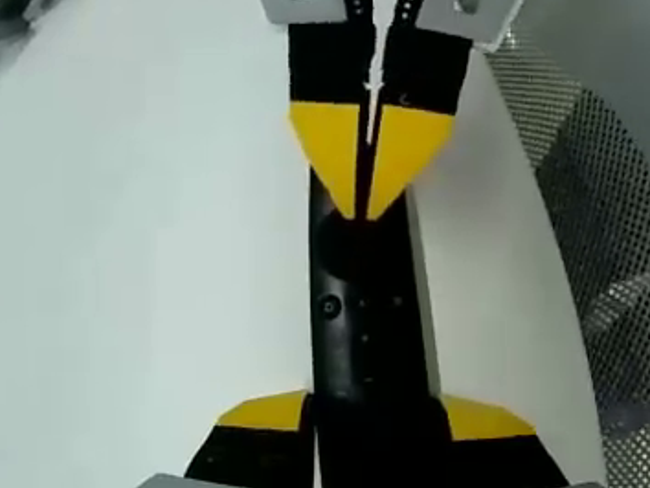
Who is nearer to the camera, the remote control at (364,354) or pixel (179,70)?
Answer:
The remote control at (364,354).
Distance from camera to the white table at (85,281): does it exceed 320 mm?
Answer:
No.
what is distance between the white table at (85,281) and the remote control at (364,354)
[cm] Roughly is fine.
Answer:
About 14 cm.
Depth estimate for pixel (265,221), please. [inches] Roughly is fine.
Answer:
About 7 in.
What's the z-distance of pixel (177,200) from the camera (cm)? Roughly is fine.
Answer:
About 18 cm.
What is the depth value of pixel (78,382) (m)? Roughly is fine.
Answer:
About 0.15 m.
